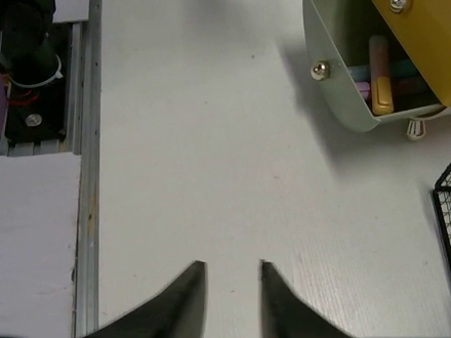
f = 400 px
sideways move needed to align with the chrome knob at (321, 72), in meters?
Roughly 0.087 meters to the right for the chrome knob at (321, 72).
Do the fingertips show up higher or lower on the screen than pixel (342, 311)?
The fingertips are higher in the image.
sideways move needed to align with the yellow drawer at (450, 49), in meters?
Roughly 0.190 meters to the right for the yellow drawer at (450, 49).
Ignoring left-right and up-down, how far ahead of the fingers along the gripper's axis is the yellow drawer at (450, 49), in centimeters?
That'd be 27.9 centimeters.
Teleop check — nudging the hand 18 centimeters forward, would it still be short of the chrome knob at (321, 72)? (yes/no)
yes
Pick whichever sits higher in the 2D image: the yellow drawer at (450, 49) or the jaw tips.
The yellow drawer at (450, 49) is higher in the 2D image.
